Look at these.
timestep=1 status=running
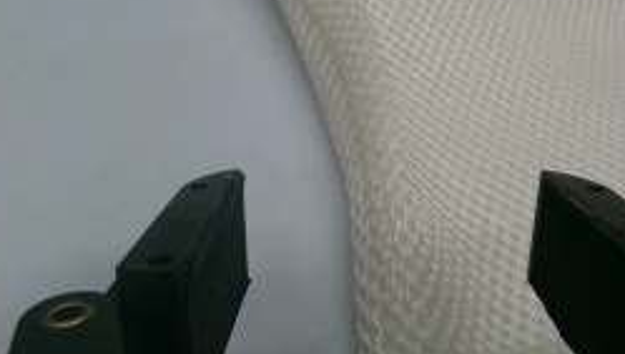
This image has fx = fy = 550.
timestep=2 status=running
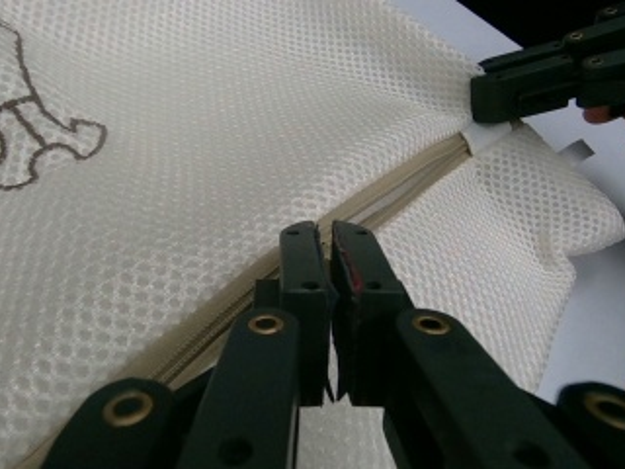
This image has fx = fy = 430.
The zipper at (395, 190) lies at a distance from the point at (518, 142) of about 8.7 cm.
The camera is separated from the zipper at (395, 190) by 18.1 cm.
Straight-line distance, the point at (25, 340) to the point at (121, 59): 14.1 cm.
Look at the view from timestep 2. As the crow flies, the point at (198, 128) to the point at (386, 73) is 10.7 cm.
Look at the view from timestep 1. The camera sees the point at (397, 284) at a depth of 13.2 cm.
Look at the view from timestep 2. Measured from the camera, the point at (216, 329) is 10.0 cm away.
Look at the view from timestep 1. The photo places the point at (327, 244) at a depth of 14.3 cm.
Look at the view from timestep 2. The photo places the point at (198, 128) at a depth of 17.5 cm.
